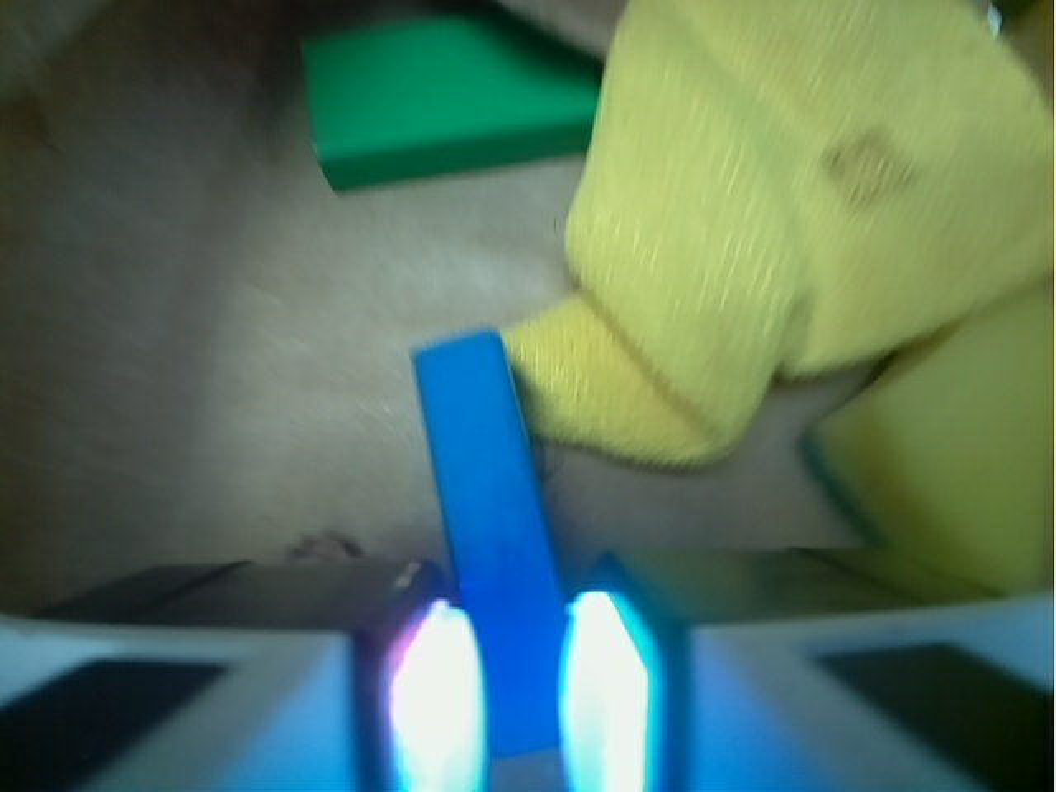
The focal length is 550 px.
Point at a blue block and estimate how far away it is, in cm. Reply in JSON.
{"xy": [512, 598], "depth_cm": 8.3}
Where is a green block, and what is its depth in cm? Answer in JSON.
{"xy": [441, 94], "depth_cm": 11.3}
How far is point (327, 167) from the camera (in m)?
0.114
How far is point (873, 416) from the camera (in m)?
0.093
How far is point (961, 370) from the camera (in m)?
0.090
